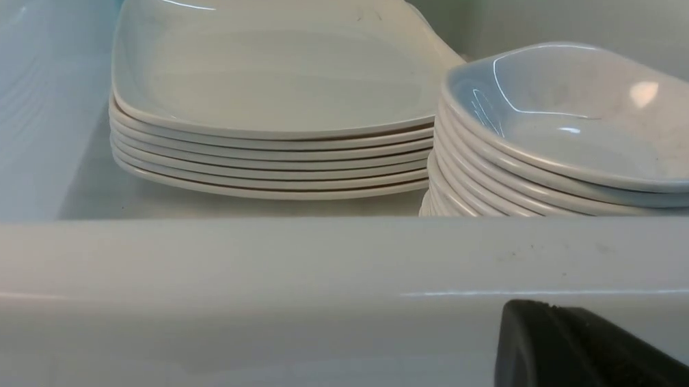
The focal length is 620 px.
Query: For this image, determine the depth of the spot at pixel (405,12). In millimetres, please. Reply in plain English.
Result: The distance between the lens and the spot at pixel (405,12) is 520 millimetres.
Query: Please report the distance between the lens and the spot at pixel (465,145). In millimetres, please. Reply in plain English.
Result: From the lens, the spot at pixel (465,145) is about 256 millimetres away.
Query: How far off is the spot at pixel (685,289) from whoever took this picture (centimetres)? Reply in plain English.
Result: The estimated depth of the spot at pixel (685,289) from the camera is 13.9 centimetres.
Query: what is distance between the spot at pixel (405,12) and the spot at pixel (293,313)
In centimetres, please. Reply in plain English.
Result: The actual distance between the spot at pixel (405,12) and the spot at pixel (293,313) is close to 43.7 centimetres.
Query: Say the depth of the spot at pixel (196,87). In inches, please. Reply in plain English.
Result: Measured from the camera, the spot at pixel (196,87) is 16.3 inches away.
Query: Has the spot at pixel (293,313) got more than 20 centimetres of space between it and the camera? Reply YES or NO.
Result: NO
